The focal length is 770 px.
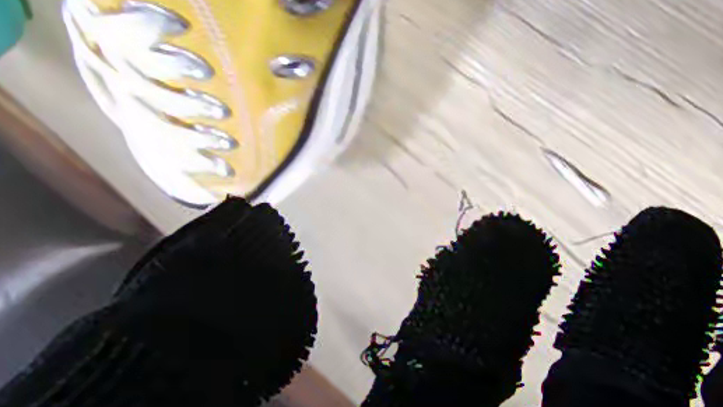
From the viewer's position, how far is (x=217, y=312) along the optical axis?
7.7 centimetres

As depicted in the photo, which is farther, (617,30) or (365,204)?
(365,204)

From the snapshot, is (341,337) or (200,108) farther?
(341,337)

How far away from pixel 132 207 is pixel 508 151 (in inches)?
19.61

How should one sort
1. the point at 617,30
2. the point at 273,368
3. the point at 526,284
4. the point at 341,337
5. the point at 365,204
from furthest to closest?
the point at 341,337, the point at 365,204, the point at 617,30, the point at 526,284, the point at 273,368

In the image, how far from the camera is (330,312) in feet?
1.375

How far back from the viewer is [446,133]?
20.6 cm

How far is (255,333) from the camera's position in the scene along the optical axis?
0.259 ft

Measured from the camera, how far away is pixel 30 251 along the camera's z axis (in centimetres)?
61.6

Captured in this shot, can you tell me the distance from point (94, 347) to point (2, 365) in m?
0.561

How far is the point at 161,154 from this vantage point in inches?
8.49

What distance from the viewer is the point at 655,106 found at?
14.2 centimetres

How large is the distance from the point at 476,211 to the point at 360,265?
0.380ft

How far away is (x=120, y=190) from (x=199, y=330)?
0.587 metres

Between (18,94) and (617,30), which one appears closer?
(617,30)

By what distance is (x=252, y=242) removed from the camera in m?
0.083

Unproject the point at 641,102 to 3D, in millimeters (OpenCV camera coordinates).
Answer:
(54, -19, 144)

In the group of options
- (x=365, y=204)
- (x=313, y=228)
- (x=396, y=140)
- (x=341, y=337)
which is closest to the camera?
(x=396, y=140)

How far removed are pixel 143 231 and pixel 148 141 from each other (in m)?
0.431

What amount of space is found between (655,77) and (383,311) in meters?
0.231

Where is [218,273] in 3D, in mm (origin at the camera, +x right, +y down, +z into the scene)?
(-14, 7, 80)

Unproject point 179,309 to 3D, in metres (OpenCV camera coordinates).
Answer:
(-0.017, 0.010, 0.075)

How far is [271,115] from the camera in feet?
0.556
